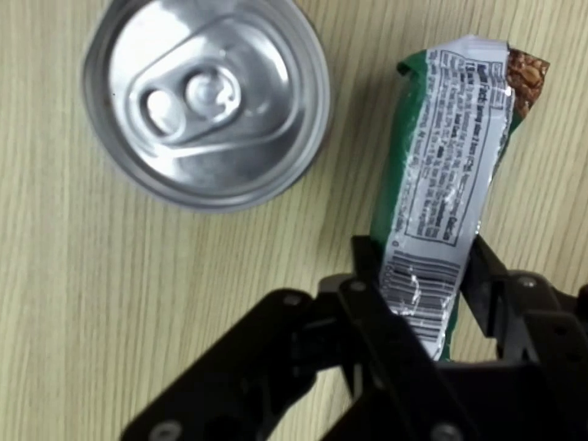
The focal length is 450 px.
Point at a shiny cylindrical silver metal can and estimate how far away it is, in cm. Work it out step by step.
Pixel: (209, 98)
Opposite edges: (86, 105), (331, 105)
Size in the image = 331 - 86 = 245 px
Physical size ~ 5.4 cm
Distance = focal length * physical size / size in the image = 450 * 5.4 / 245 = 9.9 cm
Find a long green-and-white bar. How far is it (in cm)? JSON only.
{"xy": [453, 146], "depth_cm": 14.2}
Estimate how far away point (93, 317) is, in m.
0.221
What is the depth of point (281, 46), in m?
0.098
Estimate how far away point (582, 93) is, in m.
0.206
